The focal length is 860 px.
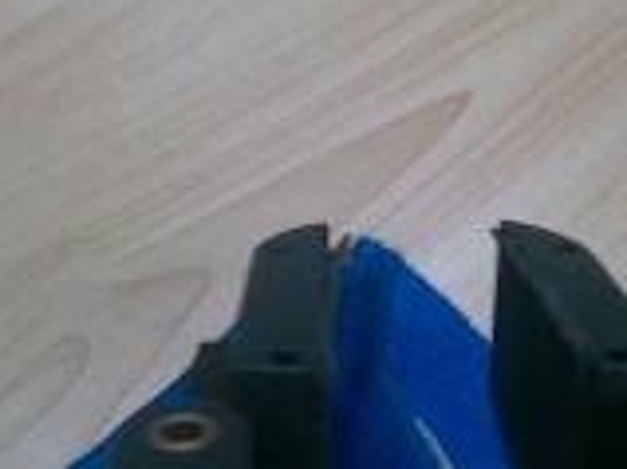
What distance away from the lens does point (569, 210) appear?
180mm

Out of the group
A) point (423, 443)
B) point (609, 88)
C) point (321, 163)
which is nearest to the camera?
point (423, 443)

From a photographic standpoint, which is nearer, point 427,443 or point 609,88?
point 427,443

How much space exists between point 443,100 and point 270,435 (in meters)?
0.13

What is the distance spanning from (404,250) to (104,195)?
0.194 feet

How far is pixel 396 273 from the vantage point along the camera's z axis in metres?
0.16

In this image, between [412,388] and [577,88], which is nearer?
[412,388]

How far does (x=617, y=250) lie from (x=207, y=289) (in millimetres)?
85

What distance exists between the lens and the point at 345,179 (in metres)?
0.17

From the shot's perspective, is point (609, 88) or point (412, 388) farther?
point (609, 88)

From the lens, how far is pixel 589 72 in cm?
19.9

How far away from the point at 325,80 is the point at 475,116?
3.4 centimetres

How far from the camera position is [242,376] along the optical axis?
0.243ft

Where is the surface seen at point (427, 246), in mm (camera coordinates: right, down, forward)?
(23, 2, 170)

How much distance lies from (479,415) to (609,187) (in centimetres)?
6.5

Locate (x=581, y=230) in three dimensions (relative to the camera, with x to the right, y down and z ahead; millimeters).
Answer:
(56, -1, 178)

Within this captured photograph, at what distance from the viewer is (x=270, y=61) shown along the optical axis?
186mm

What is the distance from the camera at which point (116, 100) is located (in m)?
0.18

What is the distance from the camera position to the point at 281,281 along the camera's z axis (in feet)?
0.30

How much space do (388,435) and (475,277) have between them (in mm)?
47

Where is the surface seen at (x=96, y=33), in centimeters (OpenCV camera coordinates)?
(-4.6, -4.2, 18.2)

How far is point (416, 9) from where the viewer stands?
0.654 feet

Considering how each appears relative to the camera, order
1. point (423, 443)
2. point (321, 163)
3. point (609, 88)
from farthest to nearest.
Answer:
point (609, 88) → point (321, 163) → point (423, 443)
